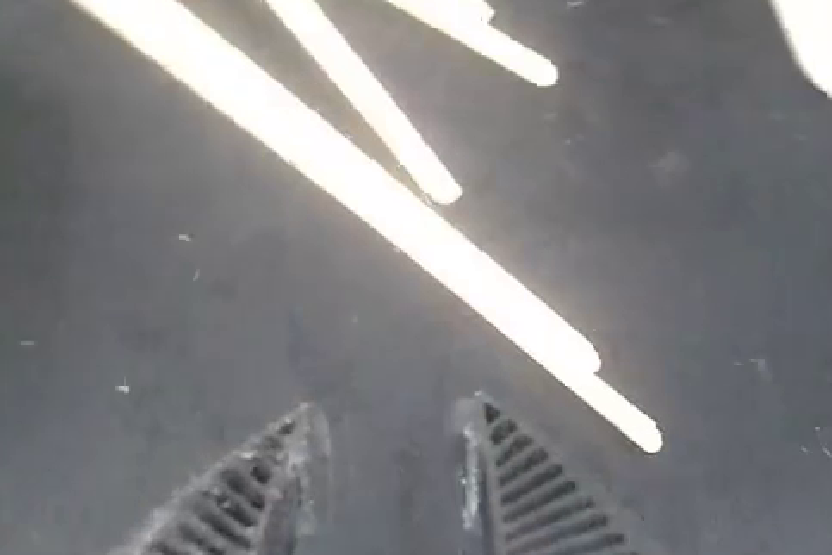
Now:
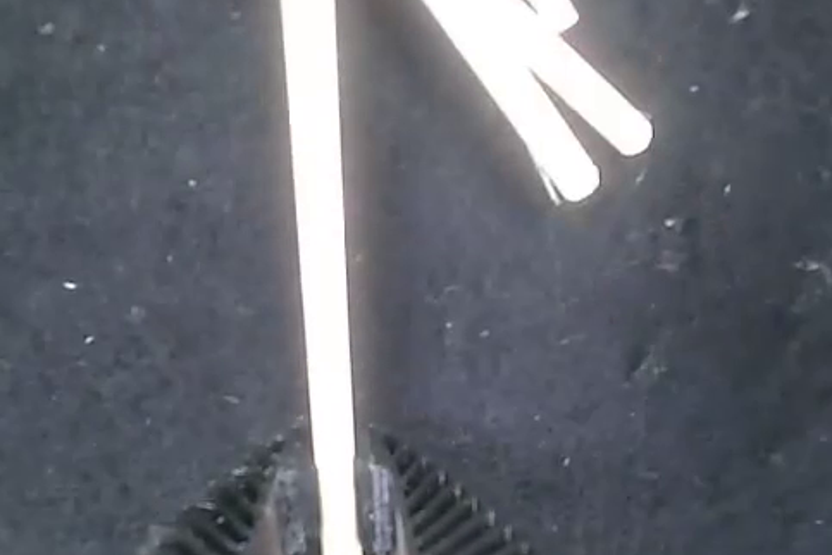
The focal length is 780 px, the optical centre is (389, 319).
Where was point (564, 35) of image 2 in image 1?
[487, 21]
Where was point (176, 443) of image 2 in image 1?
[279, 353]
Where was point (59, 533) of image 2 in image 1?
[198, 445]
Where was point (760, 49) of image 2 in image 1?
[604, 21]
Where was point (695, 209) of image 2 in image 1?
[594, 127]
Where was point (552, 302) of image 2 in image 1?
[519, 204]
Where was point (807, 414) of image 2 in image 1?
[708, 263]
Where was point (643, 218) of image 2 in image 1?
[563, 137]
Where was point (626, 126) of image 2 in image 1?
[537, 78]
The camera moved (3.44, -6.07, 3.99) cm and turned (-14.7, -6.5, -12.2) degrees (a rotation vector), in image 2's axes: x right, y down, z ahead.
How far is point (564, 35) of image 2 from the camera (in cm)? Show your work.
Match in image 1: (487, 21)
Lens distortion: small
Corrected for the turn = (487, 21) rotated by (14.7, 6.5, 12.2) degrees = (696, -206)
Parallax in y = -206 - 35 = -241 px
Pixels from centre = -206 - 319 = -525 px
Depth = (focal length * move down - pixels from centre * move ahead) / parallax = (780 * (-6.07) - (-525) * 3.99) / (-241) = (-4734.6 - (-2094.75)) / (-241) = -2639.85 / (-241) = 11.0 cm
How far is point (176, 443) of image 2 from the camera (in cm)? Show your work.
Match in image 1: (279, 353)
Lens distortion: small
Corrected for the turn = (279, 353) rotated by (14.7, 6.5, 12.2) degrees = (383, 137)
Parallax in y = 137 - 443 = -306 px
Pixels from centre = 137 - 319 = -182 px
Depth = (focal length * move down - pixels from centre * move ahead) / parallax = (780 * (-6.07) - (-182) * 3.99) / (-306) = (-4734.6 - (-726.18)) / (-306) = -4008.42 / (-306) = 13.1 cm
